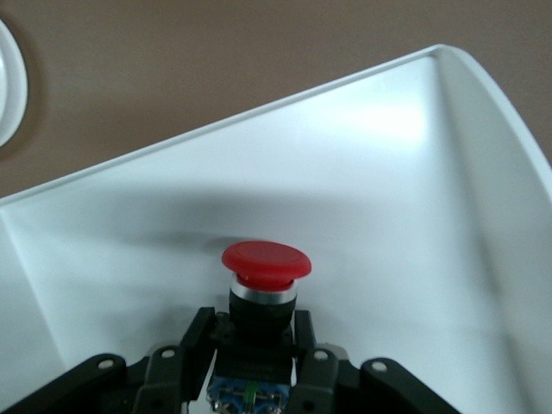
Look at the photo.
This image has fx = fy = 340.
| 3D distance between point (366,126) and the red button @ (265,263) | 13.1 cm |
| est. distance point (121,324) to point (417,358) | 21.9 cm |
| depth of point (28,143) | 33.3 cm |
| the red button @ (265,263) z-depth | 13.9 cm |
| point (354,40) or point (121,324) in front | Point (121,324) |
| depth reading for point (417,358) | 23.9 cm |
